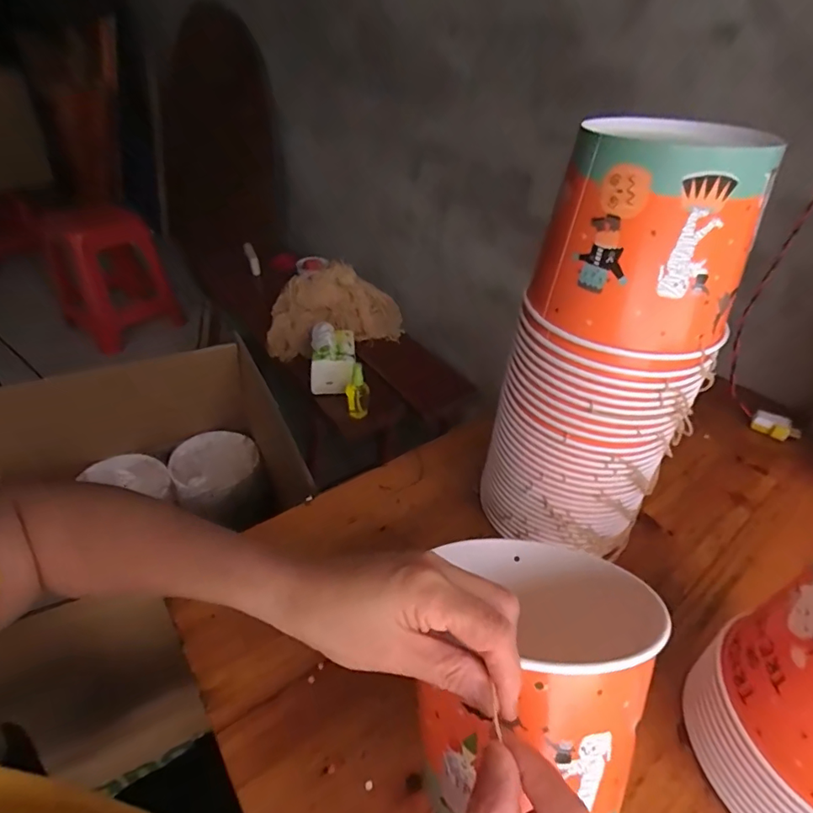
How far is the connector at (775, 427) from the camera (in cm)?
68.7
